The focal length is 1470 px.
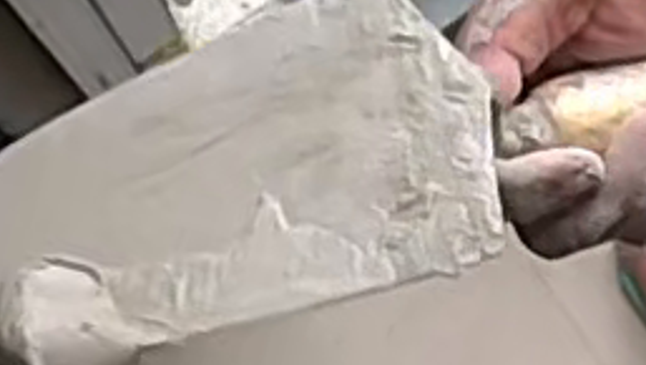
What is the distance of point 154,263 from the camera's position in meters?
0.37

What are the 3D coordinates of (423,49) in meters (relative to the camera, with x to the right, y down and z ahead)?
(0.027, -0.035, 0.389)

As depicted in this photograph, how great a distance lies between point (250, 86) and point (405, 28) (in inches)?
1.75

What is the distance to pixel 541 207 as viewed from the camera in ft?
1.35

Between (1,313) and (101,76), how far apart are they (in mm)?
583

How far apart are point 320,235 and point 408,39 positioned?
0.06 meters

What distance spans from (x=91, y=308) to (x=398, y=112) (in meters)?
0.09

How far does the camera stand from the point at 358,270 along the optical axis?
1.196ft

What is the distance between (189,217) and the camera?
1.234 ft

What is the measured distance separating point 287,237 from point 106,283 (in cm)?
4.6

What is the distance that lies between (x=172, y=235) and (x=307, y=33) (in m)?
0.07

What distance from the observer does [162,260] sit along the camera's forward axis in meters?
0.37

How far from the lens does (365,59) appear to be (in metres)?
0.39

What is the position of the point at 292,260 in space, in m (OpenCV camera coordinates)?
(-0.007, 0.019, 0.368)

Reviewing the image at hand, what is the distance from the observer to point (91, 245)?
374 millimetres

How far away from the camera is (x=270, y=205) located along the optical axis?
14.75 inches

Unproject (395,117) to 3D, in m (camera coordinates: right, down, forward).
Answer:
(0.019, -0.017, 0.383)

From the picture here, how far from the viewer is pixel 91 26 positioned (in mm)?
857
